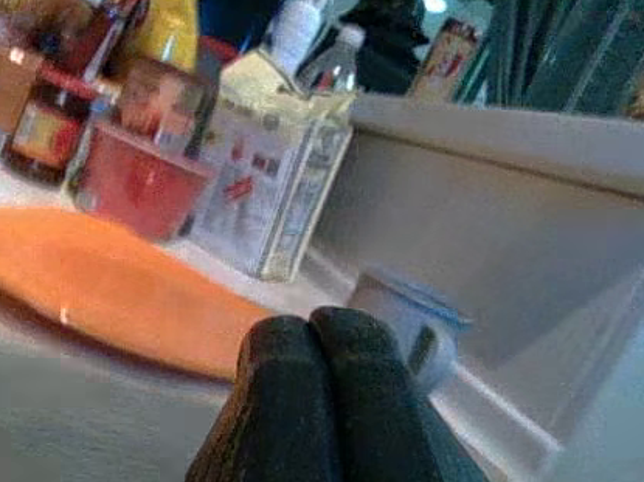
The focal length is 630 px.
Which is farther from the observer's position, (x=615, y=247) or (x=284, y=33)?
(x=284, y=33)

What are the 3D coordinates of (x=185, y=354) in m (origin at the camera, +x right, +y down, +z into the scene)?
(-0.064, 0.053, 0.288)

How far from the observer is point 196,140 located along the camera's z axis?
0.60m

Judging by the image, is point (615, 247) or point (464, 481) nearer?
point (464, 481)

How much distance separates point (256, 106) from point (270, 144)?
42 mm

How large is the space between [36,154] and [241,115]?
0.19m

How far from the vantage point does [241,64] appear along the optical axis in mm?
627

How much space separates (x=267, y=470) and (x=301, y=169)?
20.56 inches

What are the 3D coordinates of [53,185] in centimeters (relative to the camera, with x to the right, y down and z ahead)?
(-24.2, -5.0, 55.5)

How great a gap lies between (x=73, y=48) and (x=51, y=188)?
0.428ft

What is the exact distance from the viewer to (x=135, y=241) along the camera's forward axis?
44.1cm

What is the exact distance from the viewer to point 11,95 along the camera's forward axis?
0.55 metres

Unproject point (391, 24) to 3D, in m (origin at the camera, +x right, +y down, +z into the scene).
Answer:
(0.110, -0.347, 1.053)

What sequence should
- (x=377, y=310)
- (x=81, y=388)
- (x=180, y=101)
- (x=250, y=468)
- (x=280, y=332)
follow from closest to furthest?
(x=250, y=468) < (x=280, y=332) < (x=81, y=388) < (x=377, y=310) < (x=180, y=101)

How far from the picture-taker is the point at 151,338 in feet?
0.94

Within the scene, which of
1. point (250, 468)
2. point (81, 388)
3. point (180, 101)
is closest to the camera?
point (250, 468)

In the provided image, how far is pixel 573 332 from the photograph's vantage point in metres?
0.41

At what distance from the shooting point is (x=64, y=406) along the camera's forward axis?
251 mm

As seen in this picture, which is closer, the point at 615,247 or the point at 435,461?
the point at 435,461

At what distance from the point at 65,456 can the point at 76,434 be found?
1.2cm

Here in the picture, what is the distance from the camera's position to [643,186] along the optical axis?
38.7 cm

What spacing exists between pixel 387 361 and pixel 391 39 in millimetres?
1046

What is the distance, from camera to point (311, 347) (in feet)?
0.28
